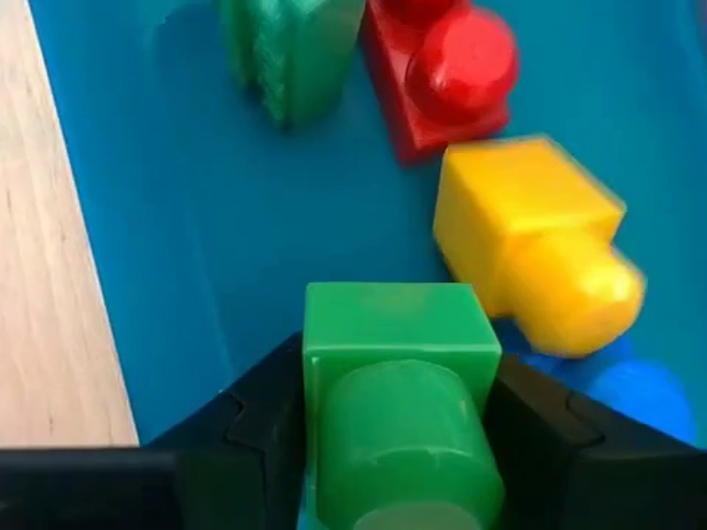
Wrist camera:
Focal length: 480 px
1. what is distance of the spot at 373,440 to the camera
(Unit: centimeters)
6.1
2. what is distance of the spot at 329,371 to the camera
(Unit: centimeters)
7.3
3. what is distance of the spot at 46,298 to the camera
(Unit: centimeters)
13.6
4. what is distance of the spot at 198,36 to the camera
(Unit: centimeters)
14.9
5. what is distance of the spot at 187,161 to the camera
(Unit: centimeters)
14.6
